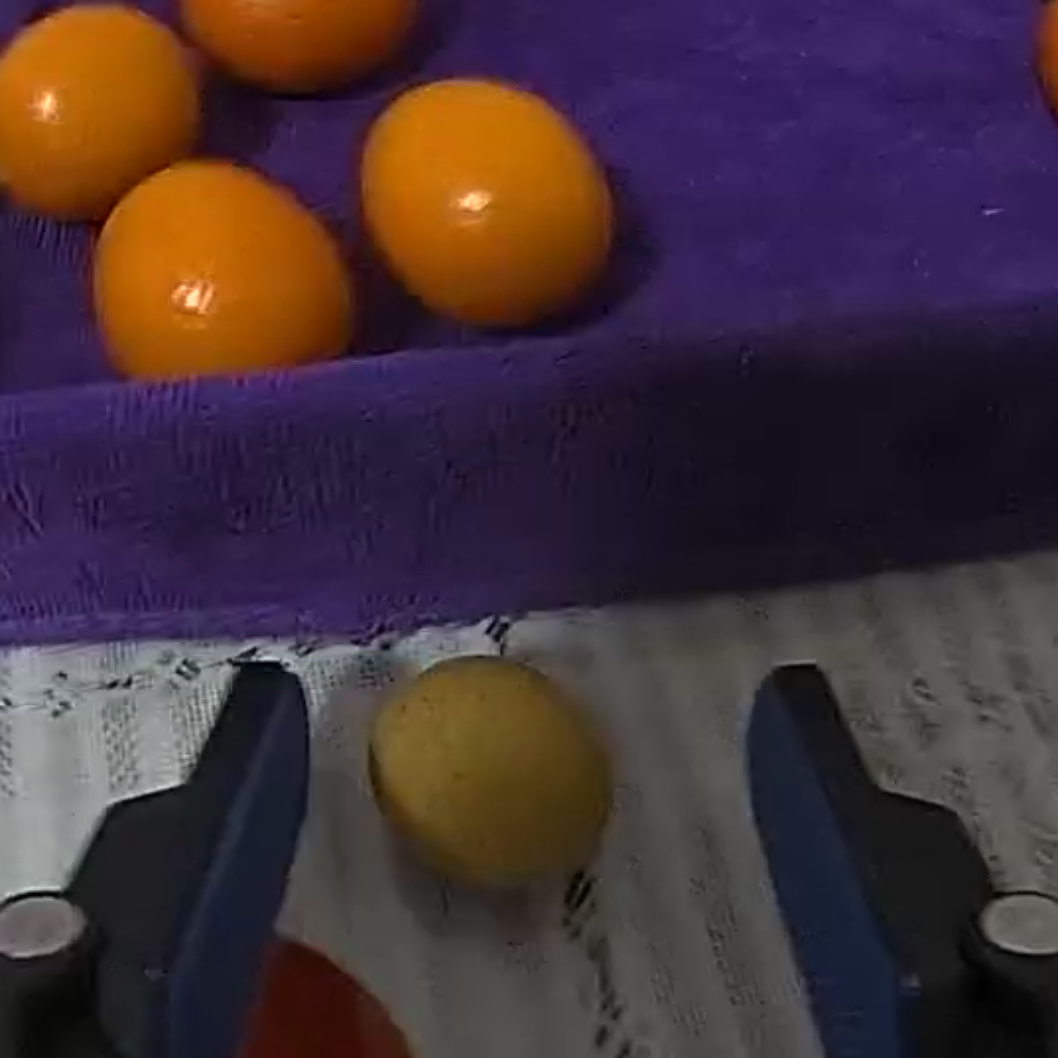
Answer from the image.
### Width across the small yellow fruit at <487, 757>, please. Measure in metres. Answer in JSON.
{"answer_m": 0.023}

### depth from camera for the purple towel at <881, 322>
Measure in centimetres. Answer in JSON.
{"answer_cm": 12.8}

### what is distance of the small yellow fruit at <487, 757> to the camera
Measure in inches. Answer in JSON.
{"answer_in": 4.5}

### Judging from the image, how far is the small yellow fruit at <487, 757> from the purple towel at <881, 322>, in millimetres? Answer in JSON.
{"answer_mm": 62}

